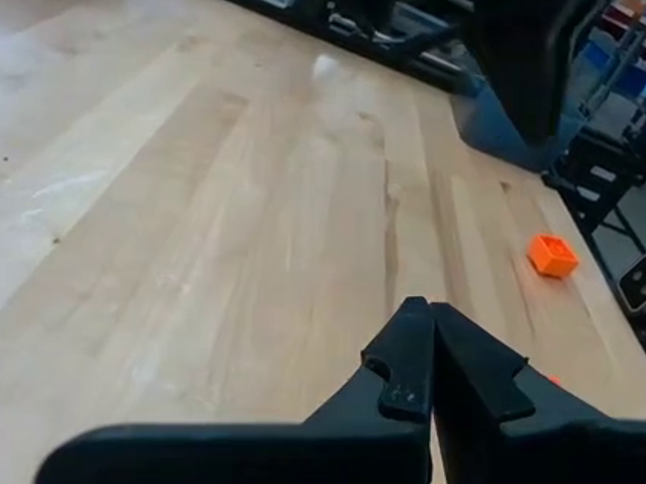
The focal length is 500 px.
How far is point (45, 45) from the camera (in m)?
0.41
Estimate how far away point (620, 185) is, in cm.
86.0
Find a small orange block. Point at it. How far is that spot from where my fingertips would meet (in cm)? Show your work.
Where the fingertips would meet: at (427, 331), depth: about 11.0 cm
Small orange block: at (552, 255), depth: about 43.5 cm
Forward = object depth - fingertip depth = 43.5 - 11.0 = 32.5 cm
Right of the fingertips: about 14.0 cm
Down from the fingertips: about -1.0 cm
Straight-line distance = sqrt(forward^2 + right^2 + down^2) = sqrt(32.5^2 + 14.0^2 + (-1.0)^2) = 35.4 cm
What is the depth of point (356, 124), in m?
0.54
